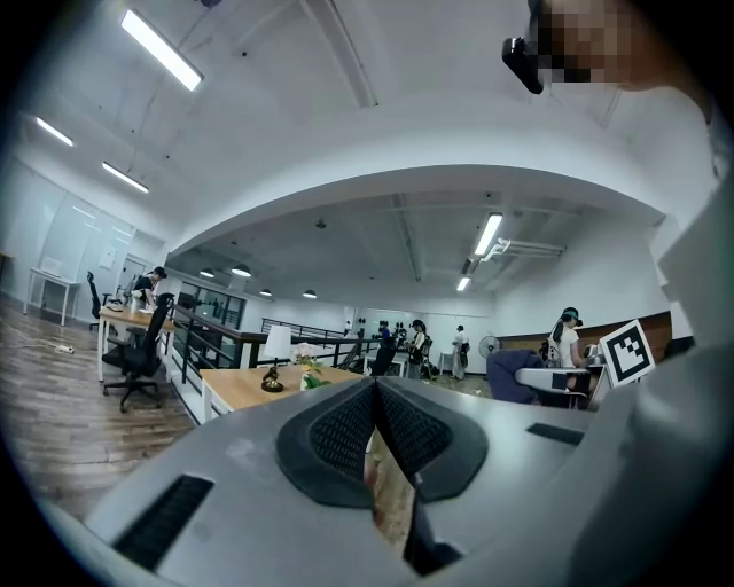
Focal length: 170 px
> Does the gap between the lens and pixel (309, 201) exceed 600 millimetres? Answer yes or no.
yes
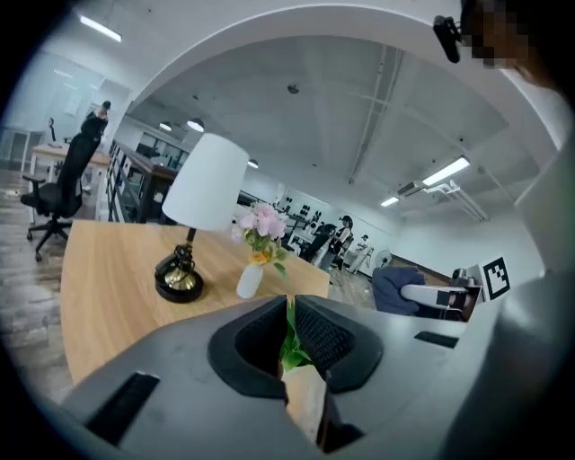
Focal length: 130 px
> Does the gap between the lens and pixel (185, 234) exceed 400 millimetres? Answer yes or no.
yes
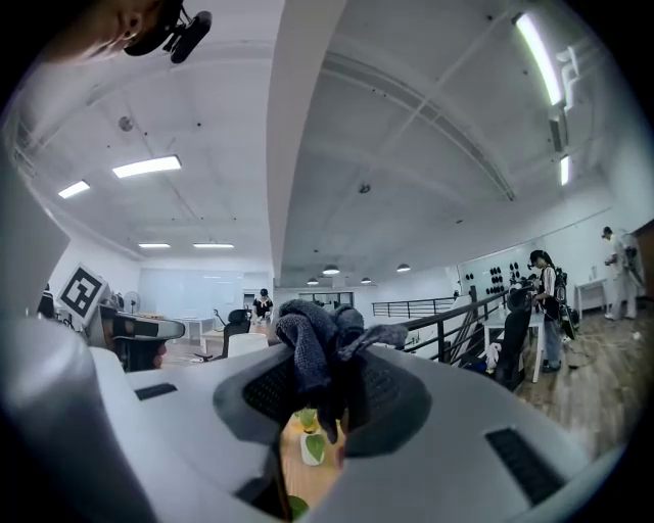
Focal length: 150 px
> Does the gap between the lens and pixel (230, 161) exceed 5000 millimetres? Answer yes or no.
no
